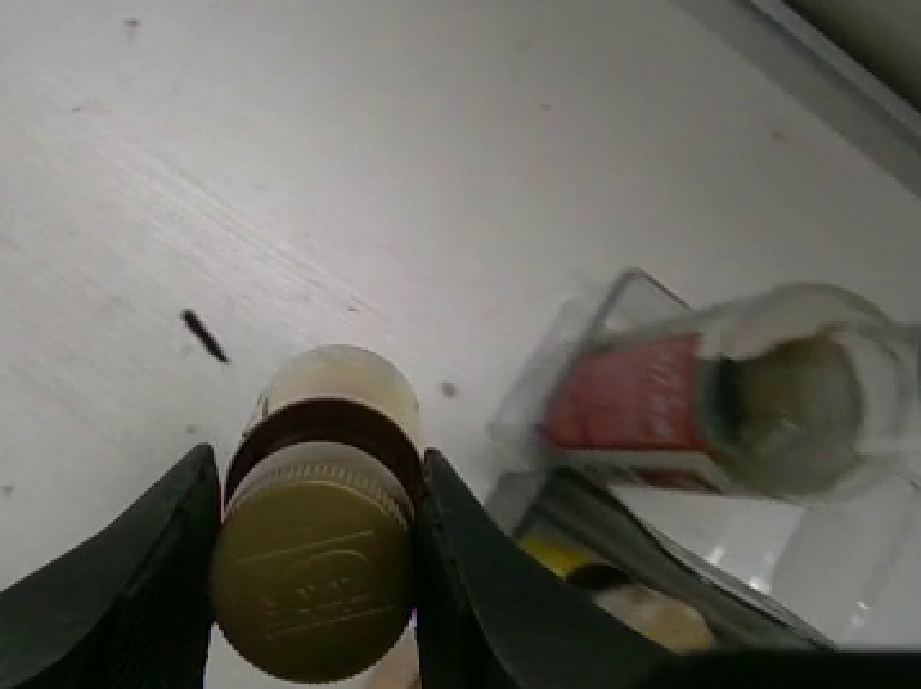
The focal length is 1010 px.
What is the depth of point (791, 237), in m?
0.481
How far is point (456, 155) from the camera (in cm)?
45.2
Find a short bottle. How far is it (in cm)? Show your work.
Pixel: (791, 394)
Opposite edges: (823, 499), (838, 291)
Apparent size = sqrt((838 - 823)**2 + (499 - 291)**2) = 209 px
Actual size ~ 6.0 cm
Depth = focal length * actual size / apparent size = 1010 * 6.0 / 209 = 29.0 cm
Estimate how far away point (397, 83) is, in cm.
44.9
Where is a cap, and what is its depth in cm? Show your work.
Pixel: (312, 561)
Opposite edges: (311, 443), (311, 682)
Apparent size = 682 - 443 = 239 px
Actual size ~ 3.2 cm
Depth = focal length * actual size / apparent size = 1010 * 3.2 / 239 = 13.5 cm
